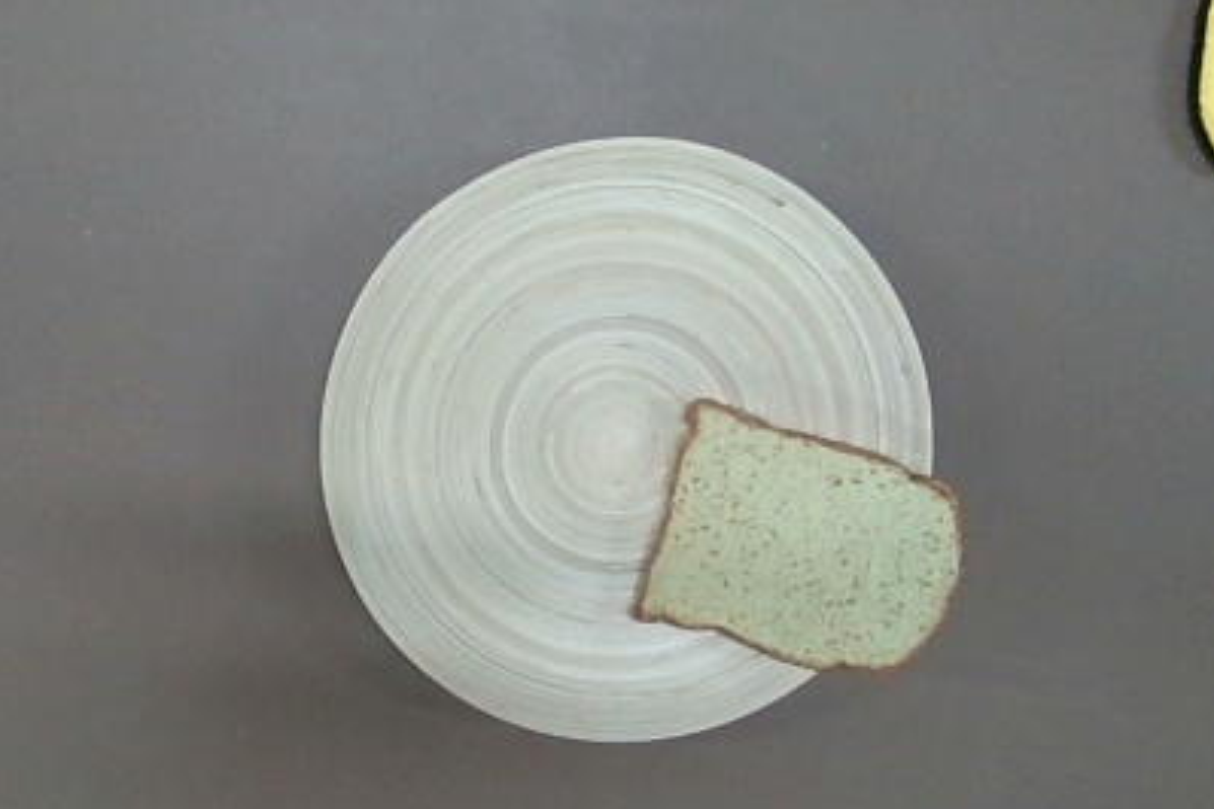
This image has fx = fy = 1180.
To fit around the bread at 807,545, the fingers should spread 138 millimetres.
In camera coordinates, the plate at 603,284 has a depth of 581 millimetres.
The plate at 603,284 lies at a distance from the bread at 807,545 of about 161 millimetres.
